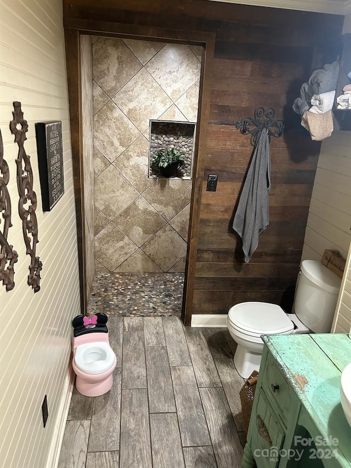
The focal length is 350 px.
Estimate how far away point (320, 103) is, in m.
2.12
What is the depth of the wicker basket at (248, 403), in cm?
191.4
